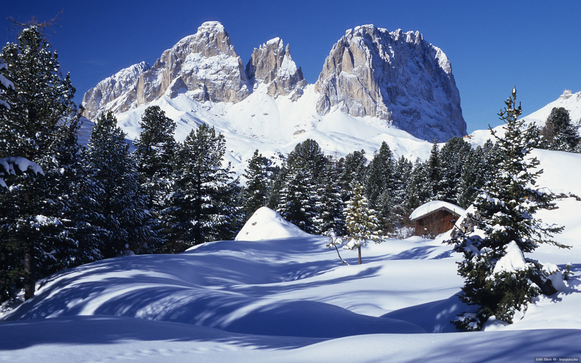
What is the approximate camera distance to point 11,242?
8.79 meters

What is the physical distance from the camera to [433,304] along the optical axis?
350 inches

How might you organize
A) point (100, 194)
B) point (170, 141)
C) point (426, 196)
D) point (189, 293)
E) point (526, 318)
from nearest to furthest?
point (526, 318) < point (189, 293) < point (100, 194) < point (170, 141) < point (426, 196)

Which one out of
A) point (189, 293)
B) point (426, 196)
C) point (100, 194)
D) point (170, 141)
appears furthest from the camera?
point (426, 196)

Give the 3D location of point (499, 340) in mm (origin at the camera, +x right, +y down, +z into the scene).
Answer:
(2260, 1717, 3424)

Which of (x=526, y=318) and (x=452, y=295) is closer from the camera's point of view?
(x=526, y=318)

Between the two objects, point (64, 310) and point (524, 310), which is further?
point (64, 310)

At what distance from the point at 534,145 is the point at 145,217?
69.4 ft

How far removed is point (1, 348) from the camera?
3.88 m

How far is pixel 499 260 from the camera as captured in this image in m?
7.22

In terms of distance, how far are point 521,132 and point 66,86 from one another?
15799 mm

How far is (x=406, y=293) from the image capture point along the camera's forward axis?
10.7 meters

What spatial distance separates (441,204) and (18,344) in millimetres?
34379

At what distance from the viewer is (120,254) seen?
20.9m

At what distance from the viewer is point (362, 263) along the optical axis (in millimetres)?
20359

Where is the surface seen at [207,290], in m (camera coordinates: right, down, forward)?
(-2.63, 3.45, 10.02)

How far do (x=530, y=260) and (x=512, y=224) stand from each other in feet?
2.89

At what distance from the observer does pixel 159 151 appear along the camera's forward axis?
2814 centimetres

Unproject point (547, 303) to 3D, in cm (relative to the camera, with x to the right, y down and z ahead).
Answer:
(552, 263, 680)

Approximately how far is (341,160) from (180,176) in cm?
4012

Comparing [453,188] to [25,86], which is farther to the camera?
[453,188]

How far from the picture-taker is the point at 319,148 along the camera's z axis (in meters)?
64.6

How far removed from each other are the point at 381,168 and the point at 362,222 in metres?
45.2
